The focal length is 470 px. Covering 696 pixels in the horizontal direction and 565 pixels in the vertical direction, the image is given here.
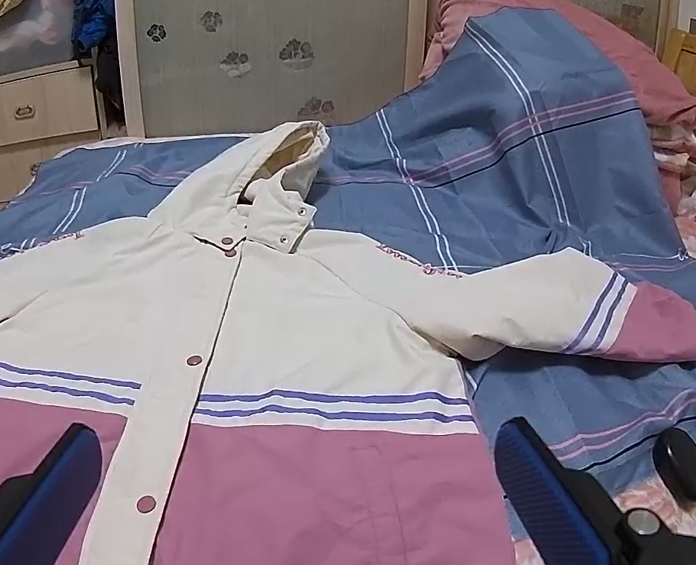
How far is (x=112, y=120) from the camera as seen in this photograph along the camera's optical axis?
122.9 cm

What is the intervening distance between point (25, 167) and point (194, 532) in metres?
1.41

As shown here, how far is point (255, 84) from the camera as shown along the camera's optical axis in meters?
1.23

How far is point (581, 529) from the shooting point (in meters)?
0.07

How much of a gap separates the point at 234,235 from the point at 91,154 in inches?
25.78

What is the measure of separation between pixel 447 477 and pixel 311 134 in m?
0.65

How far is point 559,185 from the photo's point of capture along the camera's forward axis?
2.695 feet

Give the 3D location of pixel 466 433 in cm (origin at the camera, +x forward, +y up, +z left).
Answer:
(39.5, -13.2, -10.8)

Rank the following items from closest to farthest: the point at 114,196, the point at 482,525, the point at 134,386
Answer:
the point at 482,525, the point at 134,386, the point at 114,196

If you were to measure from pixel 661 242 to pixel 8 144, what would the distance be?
1.75 meters

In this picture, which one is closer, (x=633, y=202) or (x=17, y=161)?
(x=633, y=202)

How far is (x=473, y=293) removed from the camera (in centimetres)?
49.8

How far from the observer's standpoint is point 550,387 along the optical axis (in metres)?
0.46

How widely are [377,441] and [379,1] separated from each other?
1220 millimetres

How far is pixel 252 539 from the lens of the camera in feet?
0.96

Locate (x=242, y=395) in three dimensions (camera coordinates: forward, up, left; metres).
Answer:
(0.411, -0.103, 0.094)

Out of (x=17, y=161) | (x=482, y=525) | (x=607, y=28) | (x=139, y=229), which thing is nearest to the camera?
(x=482, y=525)

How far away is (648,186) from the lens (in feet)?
2.54

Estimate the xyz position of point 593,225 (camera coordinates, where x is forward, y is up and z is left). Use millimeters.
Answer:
(821, 111, -478)

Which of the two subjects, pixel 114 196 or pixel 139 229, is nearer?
pixel 139 229

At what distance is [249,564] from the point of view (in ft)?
0.91

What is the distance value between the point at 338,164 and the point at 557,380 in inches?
26.53
